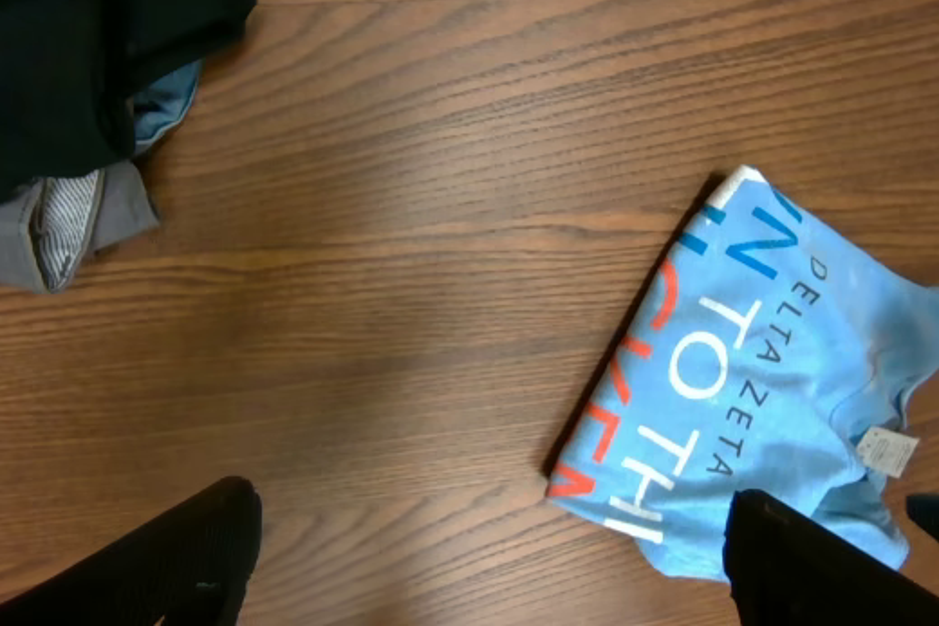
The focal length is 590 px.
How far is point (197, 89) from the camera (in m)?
0.300
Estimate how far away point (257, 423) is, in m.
0.335
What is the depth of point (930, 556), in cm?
44.0
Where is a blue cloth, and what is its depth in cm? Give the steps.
Location: (786, 343)
Edge pixels: (696, 575), (865, 255)
Span in pixels = sqrt((865 - 696)^2 + (575 - 255)^2) = 362 px
Physical span: about 22.3 cm
Depth = focal length * physical span / span in pixels = 590 * 22.3 / 362 = 36.3 cm
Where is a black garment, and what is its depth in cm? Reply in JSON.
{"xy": [44, 47], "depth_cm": 18.0}
